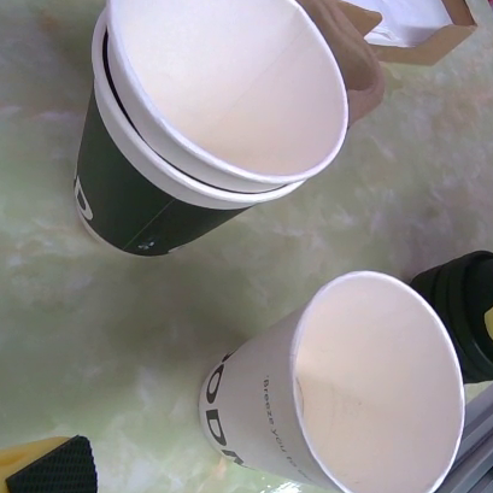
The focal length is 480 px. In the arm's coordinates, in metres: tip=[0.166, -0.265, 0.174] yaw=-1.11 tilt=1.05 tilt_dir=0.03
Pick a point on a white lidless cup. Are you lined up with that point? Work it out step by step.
White lidless cup: at (292, 400)
Where the gripper would land if it went straight down: (115, 457)
Error right in the image ~ 0.027 m
Error up in the image ~ 0.016 m
Image right, in the arm's axes = (cos(yaw), sin(yaw)) = (cos(-1.11), sin(-1.11)) = (0.445, -0.896)
Image up, in the arm's axes = (-sin(yaw), cos(yaw)) = (0.896, 0.445)
Move = error right * image right + error up * image up = 0.027 * (0.445, -0.896) + 0.016 * (0.896, 0.445) = (0.026, -0.017) m
New position = tip + move = (0.166, -0.265) + (0.026, -0.017) = (0.192, -0.282) m
Length of the move = sqrt(0.026**2 + (-0.017)**2) = 0.031 m
Lined up (within 0.02 m)? 0.031 >= 0.02, so no
